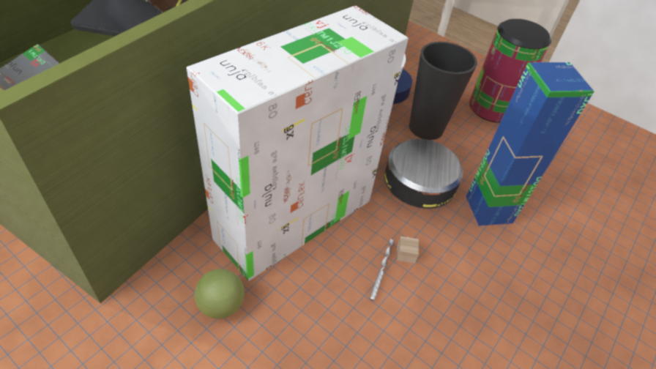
> how far away is the ball at column 219, row 293 from the box at column 527, row 140
[mm]
Looks like 303 mm.
> Am I right that the cube at column 408, row 250 is closer to the camera than the ball at column 219, row 293, or not? Answer yes or no.
No
> Given the box at column 527, row 140 and the point at column 466, row 165, return the one farther from the camera.
Farther: the point at column 466, row 165
> Less than 880 mm between the lens and the point at column 478, row 47? Answer yes or no.
No
> Guess how far the point at column 301, row 113 is from the lens. [mm]
About 349 mm from the camera.
> distance the point at column 506, row 112 and the cube at column 408, row 250
[mm]
About 163 mm apart.
